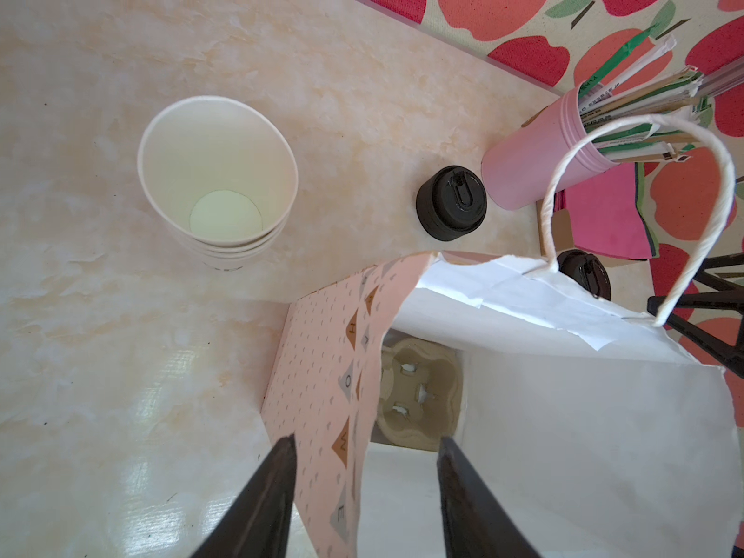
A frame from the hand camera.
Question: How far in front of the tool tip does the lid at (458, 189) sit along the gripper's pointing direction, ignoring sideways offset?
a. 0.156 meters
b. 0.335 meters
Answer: b.

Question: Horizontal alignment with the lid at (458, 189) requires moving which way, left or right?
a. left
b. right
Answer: b.

